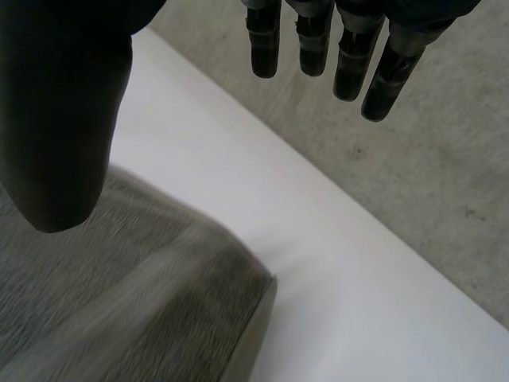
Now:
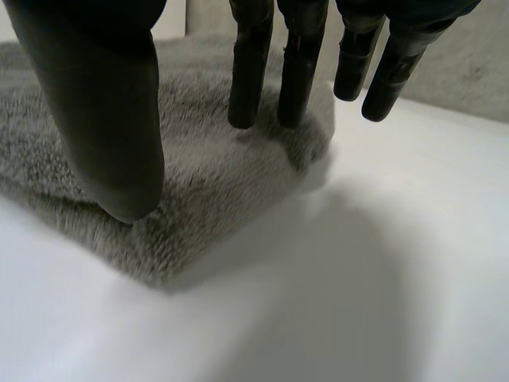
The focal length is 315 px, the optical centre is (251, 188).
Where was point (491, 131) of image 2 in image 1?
[339, 214]
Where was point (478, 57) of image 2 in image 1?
[362, 139]
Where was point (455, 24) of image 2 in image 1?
[354, 100]
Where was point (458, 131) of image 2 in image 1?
[301, 204]
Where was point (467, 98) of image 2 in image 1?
[344, 172]
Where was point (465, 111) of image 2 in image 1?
[339, 184]
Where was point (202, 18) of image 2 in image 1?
out of view
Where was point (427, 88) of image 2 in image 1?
[317, 149]
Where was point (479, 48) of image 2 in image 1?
[365, 131]
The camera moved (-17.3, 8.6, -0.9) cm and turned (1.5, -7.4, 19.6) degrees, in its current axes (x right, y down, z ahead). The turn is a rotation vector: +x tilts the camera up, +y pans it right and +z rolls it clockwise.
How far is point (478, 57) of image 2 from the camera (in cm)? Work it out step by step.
Same point in image 1: (362, 139)
Lens distortion: small
Corrected for the turn = (362, 139) rotated by (-1.5, 7.4, -19.6) degrees = (385, 102)
Disparity in x = 385 − 478 = -93 px
Pixels from centre = 385 − 251 = 134 px
Depth = (focal length × move right − pixels from centre × move ahead) / disparity = (315 × (-17.3) − 134 × (-0.9)) / (-93) = (-5449.5 − (-120.6)) / (-93) = -5328.9 / (-93) = 57.3 cm
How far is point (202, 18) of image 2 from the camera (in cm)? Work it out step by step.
Same point in image 1: out of view, so can't triangulate
Depth by eye ≈ 92.7 cm
